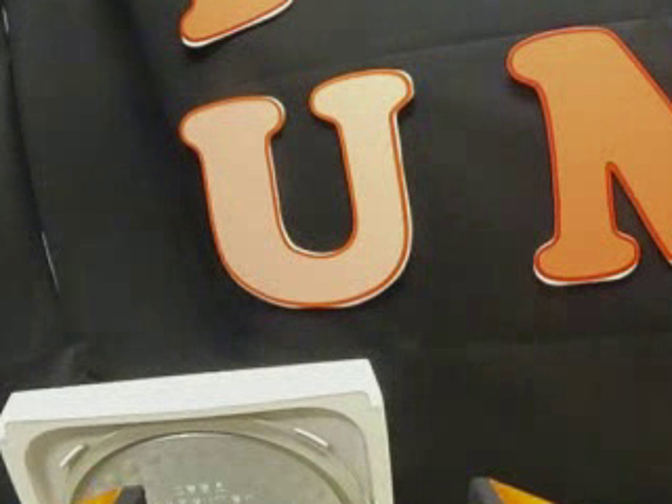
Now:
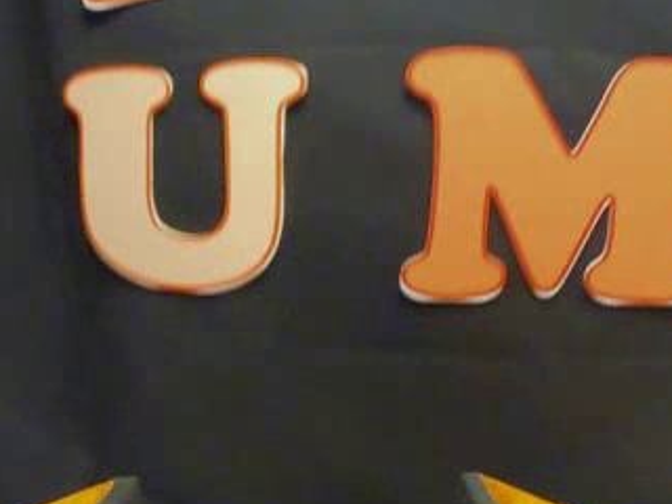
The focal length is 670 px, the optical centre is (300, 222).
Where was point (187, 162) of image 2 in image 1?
[310, 181]
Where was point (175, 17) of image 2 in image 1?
[273, 43]
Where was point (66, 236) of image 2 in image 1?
[203, 268]
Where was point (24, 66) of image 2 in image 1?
[136, 110]
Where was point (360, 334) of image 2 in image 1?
[504, 327]
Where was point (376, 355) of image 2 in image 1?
[523, 346]
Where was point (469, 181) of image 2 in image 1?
[587, 160]
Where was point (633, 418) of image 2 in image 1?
out of view
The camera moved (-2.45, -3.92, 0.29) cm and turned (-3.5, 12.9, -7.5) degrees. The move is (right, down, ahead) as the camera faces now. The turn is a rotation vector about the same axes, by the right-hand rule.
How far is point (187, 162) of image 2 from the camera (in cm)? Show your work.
Same point in image 1: (310, 181)
Lens distortion: too large to triangulate
Depth by eye ~ 82.1 cm
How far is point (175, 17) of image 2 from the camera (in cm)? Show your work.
Same point in image 1: (273, 43)
Lens distortion: too large to triangulate
Depth by eye ~ 81.2 cm
